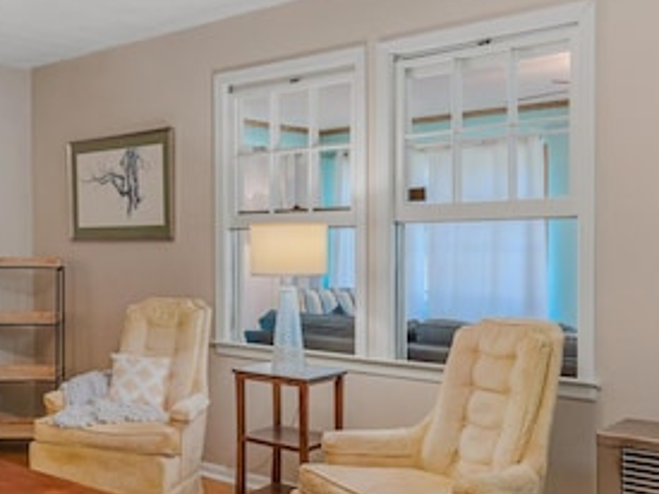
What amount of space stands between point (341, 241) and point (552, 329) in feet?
4.23

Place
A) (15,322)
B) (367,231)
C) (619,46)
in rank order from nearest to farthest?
(619,46)
(367,231)
(15,322)

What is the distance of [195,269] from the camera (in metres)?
4.42

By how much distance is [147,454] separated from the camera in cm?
343

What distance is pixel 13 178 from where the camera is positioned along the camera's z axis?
5.12 m

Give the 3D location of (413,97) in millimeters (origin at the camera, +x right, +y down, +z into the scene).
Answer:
(357, -679, 3847)

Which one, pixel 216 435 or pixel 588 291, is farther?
pixel 216 435

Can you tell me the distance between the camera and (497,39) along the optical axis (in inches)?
140

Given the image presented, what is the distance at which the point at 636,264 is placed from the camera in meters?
3.22

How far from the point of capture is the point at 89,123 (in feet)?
16.1

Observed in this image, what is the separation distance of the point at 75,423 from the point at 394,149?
190 cm

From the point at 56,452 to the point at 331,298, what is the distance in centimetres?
155

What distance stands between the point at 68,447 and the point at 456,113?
2.27m

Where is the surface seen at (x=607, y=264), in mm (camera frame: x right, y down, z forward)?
(1005, 71, 3280)

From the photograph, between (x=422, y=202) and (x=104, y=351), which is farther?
(x=104, y=351)

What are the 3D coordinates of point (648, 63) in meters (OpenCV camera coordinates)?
(1.11, -0.65, 3.19)

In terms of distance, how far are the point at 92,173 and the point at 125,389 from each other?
1.58 m

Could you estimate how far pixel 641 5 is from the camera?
10.5ft

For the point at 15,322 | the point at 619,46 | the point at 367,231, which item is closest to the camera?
the point at 619,46

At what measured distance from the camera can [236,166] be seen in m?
4.33

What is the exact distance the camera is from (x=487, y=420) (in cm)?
302

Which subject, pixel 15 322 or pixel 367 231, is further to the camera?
pixel 15 322

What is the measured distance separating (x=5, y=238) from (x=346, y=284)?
2440 mm
